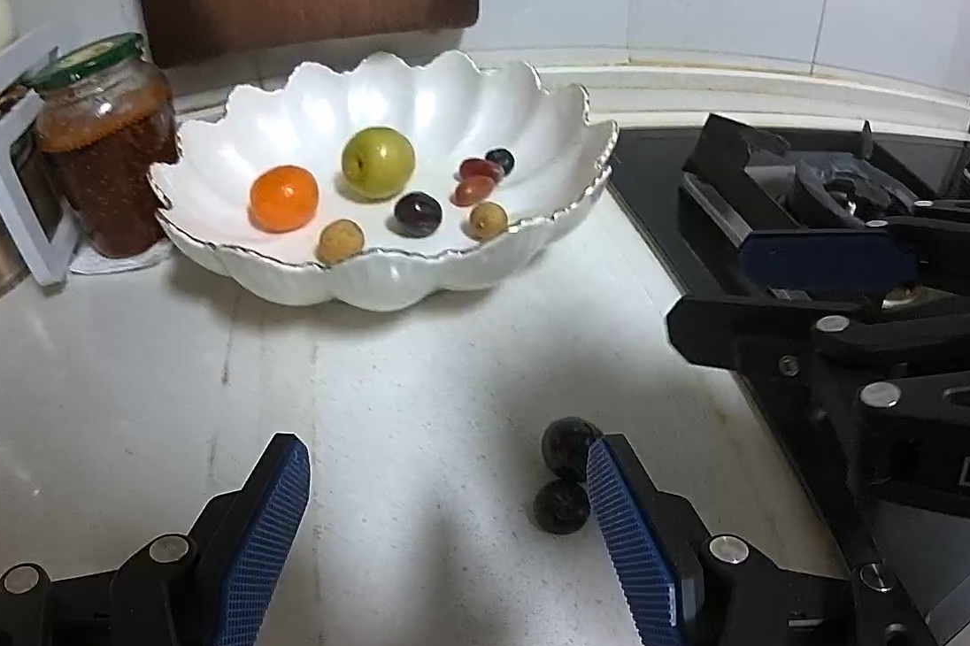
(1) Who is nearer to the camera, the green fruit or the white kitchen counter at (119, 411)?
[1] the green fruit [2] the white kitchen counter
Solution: 2
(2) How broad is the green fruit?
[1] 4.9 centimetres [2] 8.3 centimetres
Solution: 1
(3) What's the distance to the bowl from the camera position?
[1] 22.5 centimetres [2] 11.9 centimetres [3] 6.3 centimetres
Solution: 1
